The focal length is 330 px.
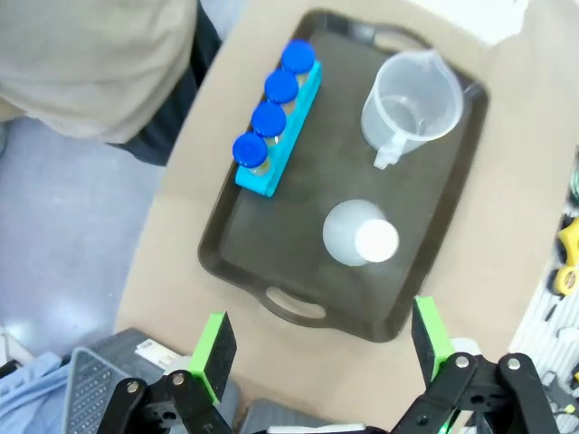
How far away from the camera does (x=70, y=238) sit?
1405 millimetres

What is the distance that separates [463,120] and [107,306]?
1.616 m

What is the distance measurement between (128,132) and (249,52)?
246 millimetres

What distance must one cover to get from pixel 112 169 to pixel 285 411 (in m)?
1.373

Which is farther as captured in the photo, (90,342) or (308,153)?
(90,342)

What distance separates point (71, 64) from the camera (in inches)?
12.28

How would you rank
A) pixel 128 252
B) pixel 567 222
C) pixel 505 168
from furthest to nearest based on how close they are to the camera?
pixel 128 252
pixel 567 222
pixel 505 168

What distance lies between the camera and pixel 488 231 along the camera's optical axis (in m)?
0.421

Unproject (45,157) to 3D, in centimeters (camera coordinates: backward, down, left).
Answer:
(-140.5, -34.8, 133.2)

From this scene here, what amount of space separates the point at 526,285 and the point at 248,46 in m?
0.558

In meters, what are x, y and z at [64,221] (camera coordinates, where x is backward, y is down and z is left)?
(-1.406, -0.005, 1.163)

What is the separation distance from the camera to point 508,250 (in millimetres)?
420

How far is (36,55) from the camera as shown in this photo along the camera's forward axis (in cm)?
26.1

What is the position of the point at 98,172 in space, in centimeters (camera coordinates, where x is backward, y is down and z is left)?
(-138.7, -24.0, 93.4)

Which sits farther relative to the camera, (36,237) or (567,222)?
(36,237)

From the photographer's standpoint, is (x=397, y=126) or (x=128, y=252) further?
(x=128, y=252)

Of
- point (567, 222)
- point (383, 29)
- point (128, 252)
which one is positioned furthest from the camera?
point (128, 252)

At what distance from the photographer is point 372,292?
16.87 inches

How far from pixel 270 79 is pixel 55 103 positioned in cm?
31.8

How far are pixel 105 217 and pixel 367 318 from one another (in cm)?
138.6

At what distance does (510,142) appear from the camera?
41.1 centimetres

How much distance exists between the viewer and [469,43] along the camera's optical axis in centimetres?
40.5

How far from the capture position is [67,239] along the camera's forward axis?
1.407 metres
